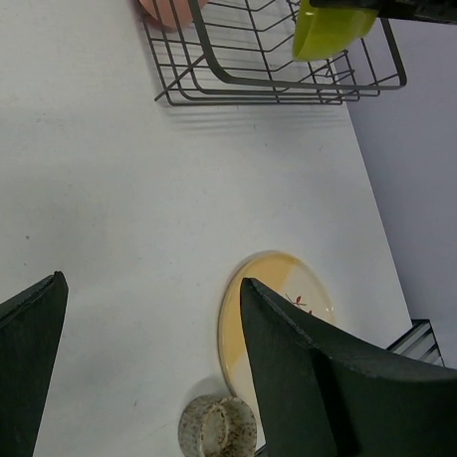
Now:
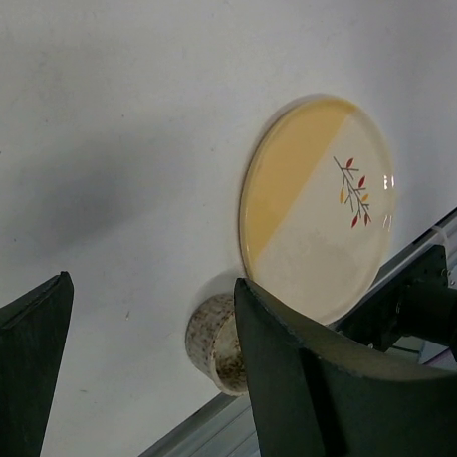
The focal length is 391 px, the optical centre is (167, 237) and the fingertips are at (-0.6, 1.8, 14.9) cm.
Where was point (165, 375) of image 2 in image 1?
out of view
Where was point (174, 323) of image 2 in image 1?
[169, 417]
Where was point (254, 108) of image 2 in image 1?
[225, 257]
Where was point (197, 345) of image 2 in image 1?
[188, 433]
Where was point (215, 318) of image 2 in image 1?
[202, 408]
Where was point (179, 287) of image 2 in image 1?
[172, 387]
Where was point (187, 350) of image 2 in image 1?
[179, 441]
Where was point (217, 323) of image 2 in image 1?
[203, 412]
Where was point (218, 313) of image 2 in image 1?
[204, 405]
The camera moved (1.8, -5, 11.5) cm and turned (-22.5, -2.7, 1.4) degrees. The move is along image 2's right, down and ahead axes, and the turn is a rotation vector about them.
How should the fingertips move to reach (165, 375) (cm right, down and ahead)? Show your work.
Same point in image 1: out of view, so can't triangulate
Depth ≈ 30.1 cm
Right of the camera = (x − centre x) × depth ÷ focal length = (165 − 167) × 30.1 ÷ 391 = -0.2 cm
Down from the camera = (y − centre y) × depth ÷ focal length = (375 − 237) × 30.1 ÷ 391 = 10.6 cm
Offset = (right, down, depth) − fingertips = (-0.2, 10.6, 30.1) − (-0.6, 1.8, 14.9) = (0.4, 8.8, 15.2) cm
Between the fingers? no
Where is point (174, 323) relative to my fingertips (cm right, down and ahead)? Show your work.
Same point in image 1: (169, 417)
Lens distortion: small
With the camera's turn undone = (169, 417) rotated by (22.5, 2.7, -1.4) degrees = (189, 252)
Parallax in y = 252 − 323 = -71 px
Pixels from centre = 252 − 237 = 15 px
Depth = (focal length × move down − pixels from centre × move ahead) ÷ parallax = (391 × (-5) − 15 × 11.5) ÷ (-71) = (-1955 − 172.5) ÷ (-71) = -2127.5 ÷ (-71) = 30.0 cm
Right of the camera = (x − centre x) × depth ÷ focal length = (174 − 167) × 30.0 ÷ 391 = 0.5 cm
Down from the camera = (y − centre y) × depth ÷ focal length = (323 − 237) × 30.0 ÷ 391 = 6.6 cm
Offset = (right, down, depth) − fingertips = (0.5, 6.6, 30.0) − (-0.6, 1.8, 14.9) = (1.1, 4.8, 15.1) cm
Between the fingers? no
